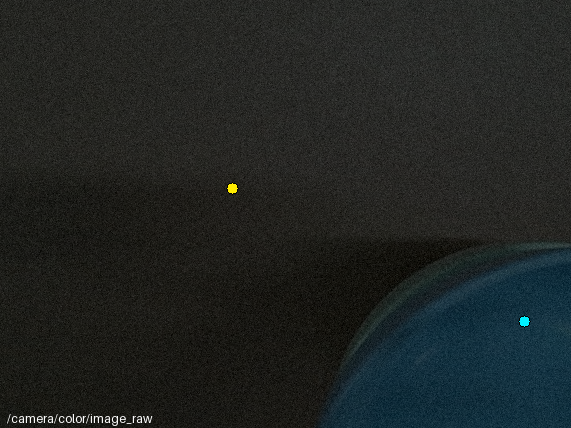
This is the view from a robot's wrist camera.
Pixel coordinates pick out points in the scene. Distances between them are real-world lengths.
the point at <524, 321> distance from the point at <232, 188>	11.3 cm.
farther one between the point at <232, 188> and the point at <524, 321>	The point at <232, 188>.
